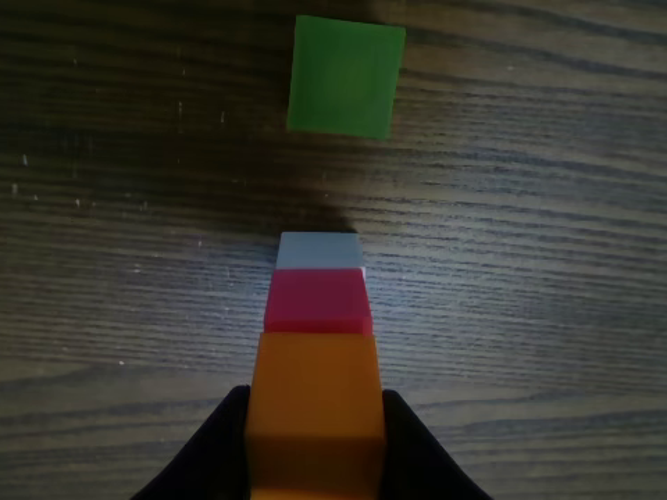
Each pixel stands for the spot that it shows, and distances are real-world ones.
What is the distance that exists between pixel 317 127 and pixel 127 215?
75mm

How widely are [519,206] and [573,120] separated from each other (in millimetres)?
30

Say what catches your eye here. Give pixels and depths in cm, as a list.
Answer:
- green cube (346, 74): 10.8 cm
- pale cube (321, 250): 13.9 cm

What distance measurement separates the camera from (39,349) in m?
0.164

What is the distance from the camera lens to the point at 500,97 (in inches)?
5.40

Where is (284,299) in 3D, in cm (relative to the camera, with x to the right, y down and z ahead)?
(-1.2, 1.2, 11.2)

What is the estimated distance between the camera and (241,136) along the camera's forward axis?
0.138m

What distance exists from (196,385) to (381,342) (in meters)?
0.074

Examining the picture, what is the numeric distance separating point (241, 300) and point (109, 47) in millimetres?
89

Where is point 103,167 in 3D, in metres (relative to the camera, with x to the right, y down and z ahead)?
(-0.073, -0.026, 0.139)

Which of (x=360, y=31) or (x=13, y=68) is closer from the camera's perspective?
(x=360, y=31)

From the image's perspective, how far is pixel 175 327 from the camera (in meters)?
0.163

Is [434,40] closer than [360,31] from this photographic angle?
No

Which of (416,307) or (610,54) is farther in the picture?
(416,307)

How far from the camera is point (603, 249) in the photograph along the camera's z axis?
0.522 ft

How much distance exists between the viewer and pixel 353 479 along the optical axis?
80 millimetres

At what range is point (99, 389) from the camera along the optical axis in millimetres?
172

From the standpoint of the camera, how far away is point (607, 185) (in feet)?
0.491
